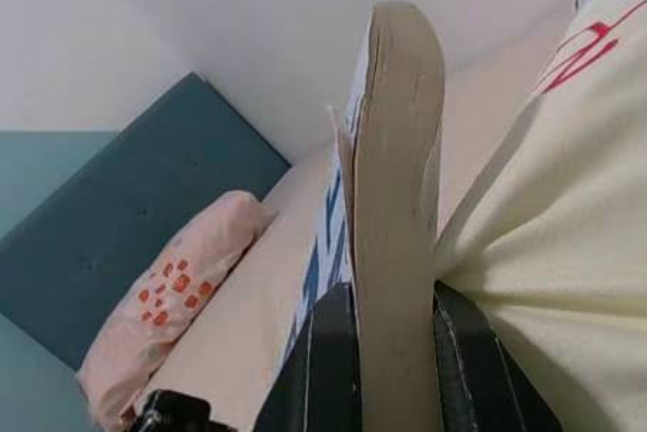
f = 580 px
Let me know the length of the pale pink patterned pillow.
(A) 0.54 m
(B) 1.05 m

A

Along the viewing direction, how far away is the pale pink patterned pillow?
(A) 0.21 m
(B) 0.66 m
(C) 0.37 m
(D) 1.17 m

D

